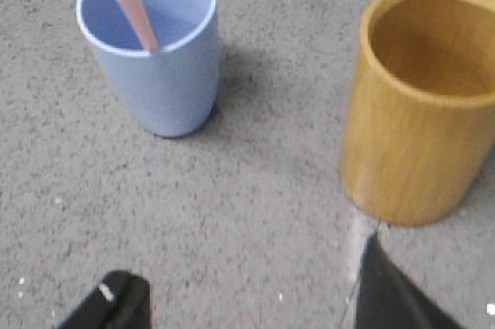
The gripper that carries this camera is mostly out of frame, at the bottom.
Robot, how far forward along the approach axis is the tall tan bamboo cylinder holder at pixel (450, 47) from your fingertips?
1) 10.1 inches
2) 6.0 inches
1

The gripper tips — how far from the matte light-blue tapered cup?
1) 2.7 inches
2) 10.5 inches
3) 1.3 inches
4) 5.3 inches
2

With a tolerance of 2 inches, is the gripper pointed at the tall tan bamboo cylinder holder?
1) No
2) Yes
1

